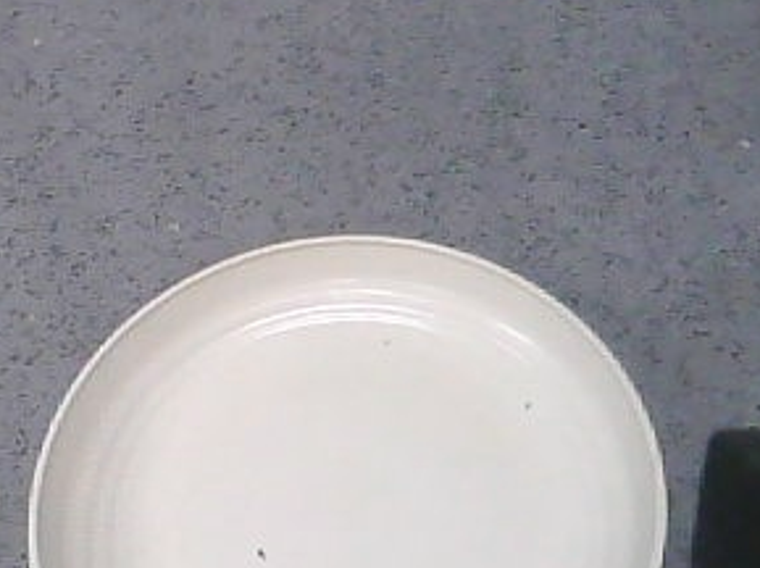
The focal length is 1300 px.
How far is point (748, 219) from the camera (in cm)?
49.3
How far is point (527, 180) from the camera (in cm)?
51.6
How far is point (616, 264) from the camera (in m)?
0.483
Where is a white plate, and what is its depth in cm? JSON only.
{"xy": [348, 500], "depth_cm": 41.6}
